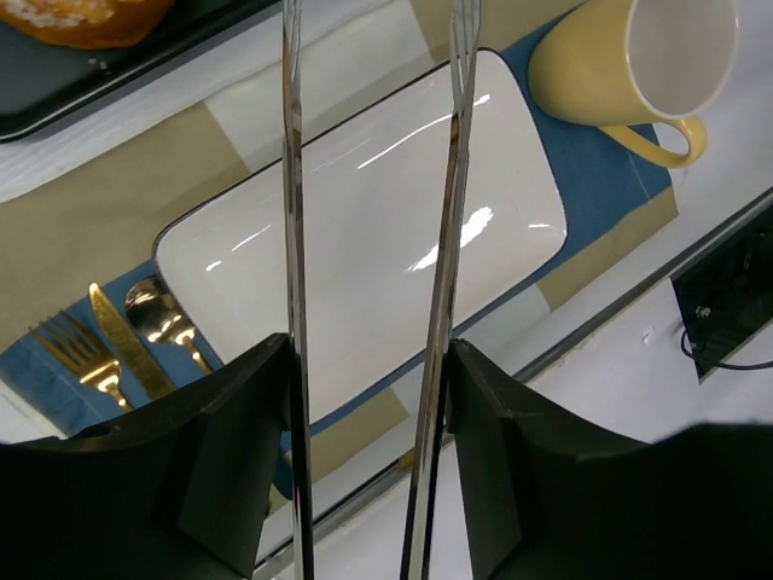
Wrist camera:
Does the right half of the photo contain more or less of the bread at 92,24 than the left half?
Less.

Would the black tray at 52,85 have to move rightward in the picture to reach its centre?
Yes.

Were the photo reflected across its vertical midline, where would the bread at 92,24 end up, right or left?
Right.

